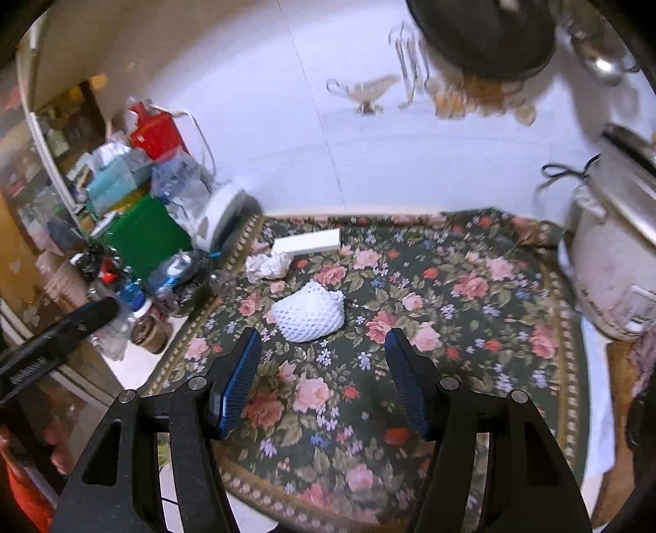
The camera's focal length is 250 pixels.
Prompt: Hey, which is nearer the camera, the surface at (158, 326) or the surface at (513, 211)? Answer in JSON.
Response: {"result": "surface at (513, 211)"}

Prompt: Measure the straight-line distance from the surface at (295, 212) to the surface at (355, 304). Report lengths in cm. Answer in JSON.
Response: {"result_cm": 29.7}

Prompt: I'd like to know which is nearer the camera: the surface at (295, 212) or the surface at (355, 304). Answer in JSON.
Response: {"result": "surface at (355, 304)"}

Prompt: Please compute the straight-line distance between the surface at (513, 211) and the surface at (288, 186). Report lengths in cm. Answer in JSON.
Response: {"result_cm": 48.2}

